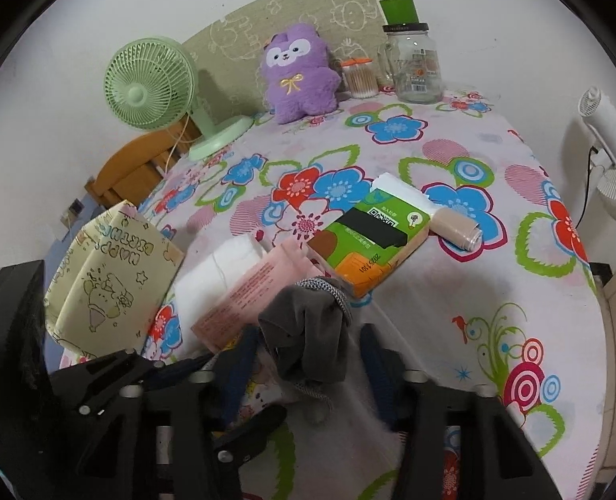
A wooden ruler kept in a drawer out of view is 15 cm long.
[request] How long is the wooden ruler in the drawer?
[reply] The wooden ruler is 15 cm long.
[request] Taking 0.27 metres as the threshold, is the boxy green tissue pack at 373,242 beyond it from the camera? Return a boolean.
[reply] False
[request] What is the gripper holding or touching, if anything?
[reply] A dark grey drawstring pouch
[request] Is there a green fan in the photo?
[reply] Yes, there is.
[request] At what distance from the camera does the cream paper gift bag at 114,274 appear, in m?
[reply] 0.174 metres, roughly.
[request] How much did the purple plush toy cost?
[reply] The photo can't tell us what the plush toy cost.
